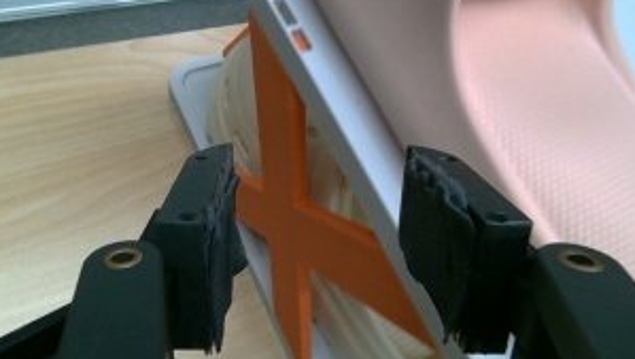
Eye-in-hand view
[INFO] the spot at pixel <408, 52> depth (from camera): 15.0 cm
[INFO] distance from camera to the spot at pixel <474, 230>: 8.0 cm
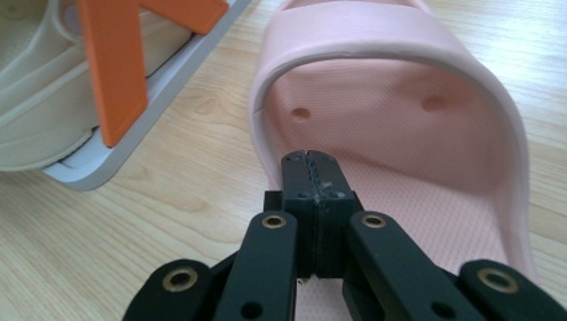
[INFO] the spot at pixel <463, 222> depth (from camera): 10.8 cm
[INFO] distance from camera to the spot at pixel <332, 216>: 7.7 cm
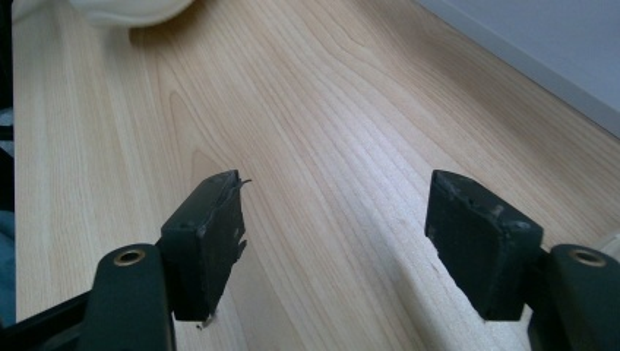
[INFO] the spot at pixel <142, 50> depth (from camera): 25.7 cm
[INFO] distance from camera to the spot at pixel <532, 116>: 16.6 cm
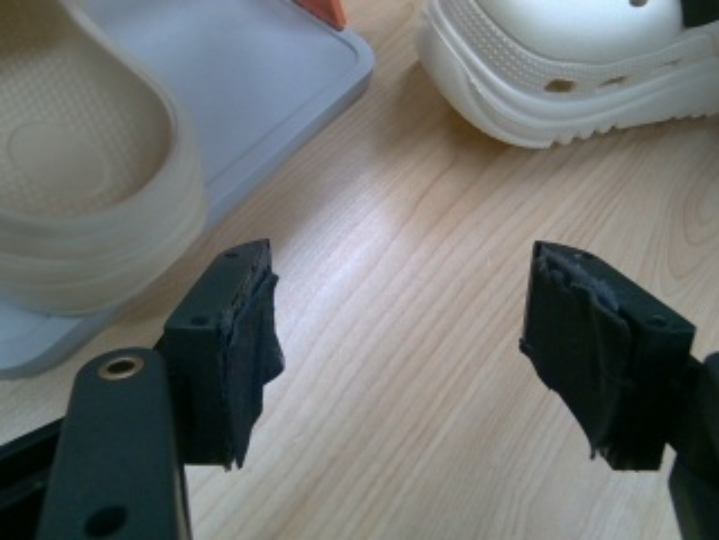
[INFO] the spot at pixel <344, 338> depth (from camera): 20.4 cm
[INFO] distance from camera to the spot at pixel <497, 262>: 23.9 cm
